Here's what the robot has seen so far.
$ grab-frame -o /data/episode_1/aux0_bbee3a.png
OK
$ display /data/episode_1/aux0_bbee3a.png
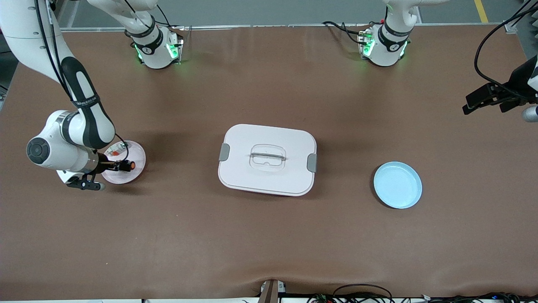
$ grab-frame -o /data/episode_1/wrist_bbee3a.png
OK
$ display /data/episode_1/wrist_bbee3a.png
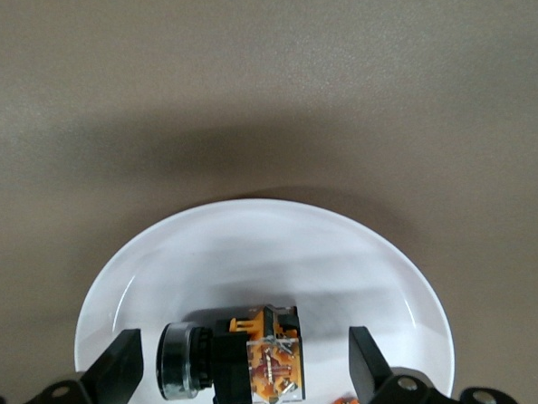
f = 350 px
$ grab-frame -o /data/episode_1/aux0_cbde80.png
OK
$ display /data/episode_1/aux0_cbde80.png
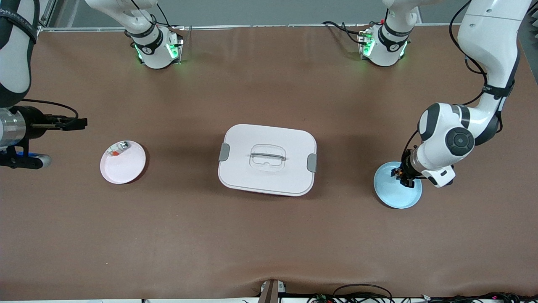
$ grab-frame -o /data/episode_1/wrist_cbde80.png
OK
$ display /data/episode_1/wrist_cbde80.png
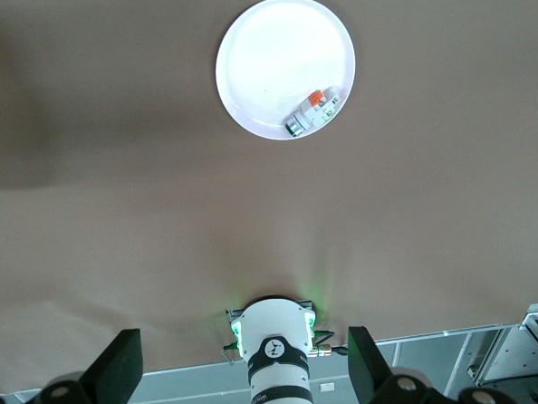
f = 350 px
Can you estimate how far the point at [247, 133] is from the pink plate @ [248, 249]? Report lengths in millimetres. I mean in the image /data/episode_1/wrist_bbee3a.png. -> 56 millimeters
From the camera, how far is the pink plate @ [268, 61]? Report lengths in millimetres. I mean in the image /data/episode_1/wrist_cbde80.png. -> 469 millimeters
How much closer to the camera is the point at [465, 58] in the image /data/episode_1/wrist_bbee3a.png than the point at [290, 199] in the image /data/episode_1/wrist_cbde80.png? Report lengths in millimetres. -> 454 millimeters
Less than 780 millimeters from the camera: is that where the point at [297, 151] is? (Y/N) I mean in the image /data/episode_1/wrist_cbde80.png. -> Y
